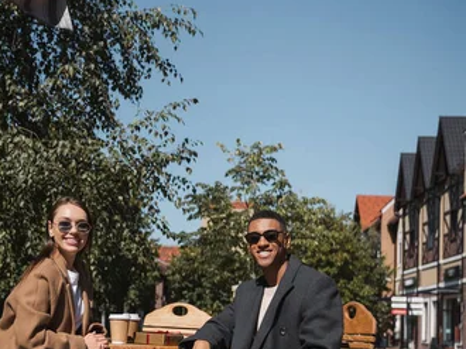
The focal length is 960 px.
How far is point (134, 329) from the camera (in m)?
5.711
